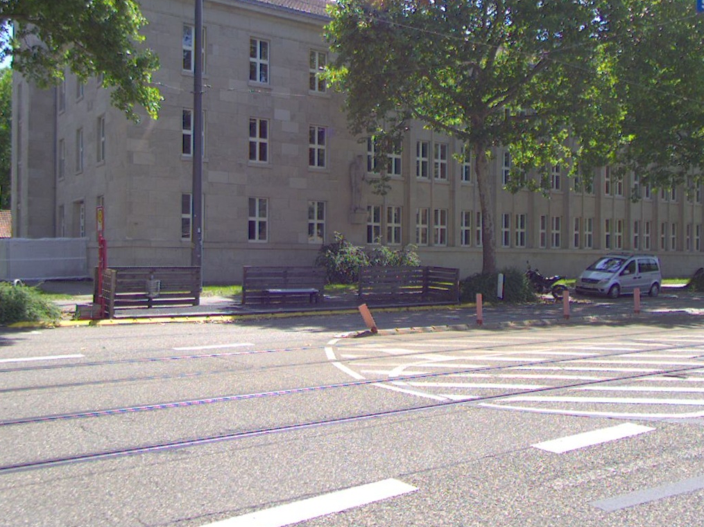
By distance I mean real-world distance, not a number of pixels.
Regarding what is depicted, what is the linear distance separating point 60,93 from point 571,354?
3269cm

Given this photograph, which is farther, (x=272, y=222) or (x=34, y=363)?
(x=272, y=222)

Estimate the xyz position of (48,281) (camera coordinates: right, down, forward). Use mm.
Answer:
(-12193, 713, 26465)

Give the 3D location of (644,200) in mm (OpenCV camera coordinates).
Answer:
(20472, -4310, 50391)

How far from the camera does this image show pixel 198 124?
2923cm

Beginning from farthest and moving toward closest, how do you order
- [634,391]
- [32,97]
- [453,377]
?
[32,97]
[453,377]
[634,391]

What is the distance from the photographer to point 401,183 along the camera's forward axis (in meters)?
36.5

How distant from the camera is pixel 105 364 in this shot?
8.57 meters

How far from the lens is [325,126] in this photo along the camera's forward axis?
3323 centimetres

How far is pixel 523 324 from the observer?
14563mm

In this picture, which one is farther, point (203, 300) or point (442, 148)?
point (442, 148)

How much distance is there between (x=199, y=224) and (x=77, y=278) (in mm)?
5714

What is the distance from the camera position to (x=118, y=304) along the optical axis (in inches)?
700

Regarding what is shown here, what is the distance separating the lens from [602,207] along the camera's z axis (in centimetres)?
4744

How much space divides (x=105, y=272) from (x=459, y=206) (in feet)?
84.6

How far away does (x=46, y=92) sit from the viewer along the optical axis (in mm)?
36378

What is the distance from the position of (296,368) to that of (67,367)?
9.56 feet

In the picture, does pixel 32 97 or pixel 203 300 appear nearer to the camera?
pixel 203 300

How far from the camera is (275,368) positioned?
845 centimetres

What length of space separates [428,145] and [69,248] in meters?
19.5

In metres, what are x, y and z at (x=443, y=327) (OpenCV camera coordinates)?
(1.77, 1.22, 13.72)

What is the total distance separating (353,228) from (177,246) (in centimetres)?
954

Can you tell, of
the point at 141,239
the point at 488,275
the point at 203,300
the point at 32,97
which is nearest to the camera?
the point at 203,300
